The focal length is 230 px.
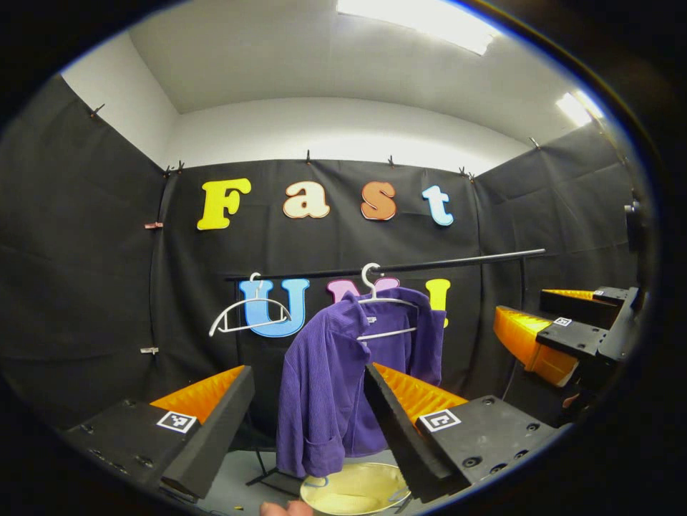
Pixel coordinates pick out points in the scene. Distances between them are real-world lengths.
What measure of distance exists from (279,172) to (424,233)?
820mm

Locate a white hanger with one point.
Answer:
[373,289]

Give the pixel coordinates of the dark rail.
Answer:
(423, 265)

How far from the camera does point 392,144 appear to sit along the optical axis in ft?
4.93

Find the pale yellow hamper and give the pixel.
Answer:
(352, 491)

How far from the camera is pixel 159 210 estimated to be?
907mm

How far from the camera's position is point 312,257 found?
1038 millimetres

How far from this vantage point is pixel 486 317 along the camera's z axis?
103.9 cm

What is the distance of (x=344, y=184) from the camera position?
1116 millimetres

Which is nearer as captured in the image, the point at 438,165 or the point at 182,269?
the point at 182,269

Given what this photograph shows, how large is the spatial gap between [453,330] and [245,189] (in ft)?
4.39

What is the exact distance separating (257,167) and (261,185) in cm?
14.4

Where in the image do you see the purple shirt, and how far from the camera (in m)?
(344, 372), 0.438 m

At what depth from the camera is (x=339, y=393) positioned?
1.394 ft

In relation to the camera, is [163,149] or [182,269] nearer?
[182,269]

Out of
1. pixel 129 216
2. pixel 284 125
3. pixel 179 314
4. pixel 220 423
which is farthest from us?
pixel 284 125

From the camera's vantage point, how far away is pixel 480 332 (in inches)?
40.87

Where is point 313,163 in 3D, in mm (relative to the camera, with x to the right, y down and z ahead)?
(-147, -576, 1127)

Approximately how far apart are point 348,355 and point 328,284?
0.58 metres

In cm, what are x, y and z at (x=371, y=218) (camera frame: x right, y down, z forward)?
(13.5, -21.0, 107.5)

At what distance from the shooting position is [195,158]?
1355 millimetres
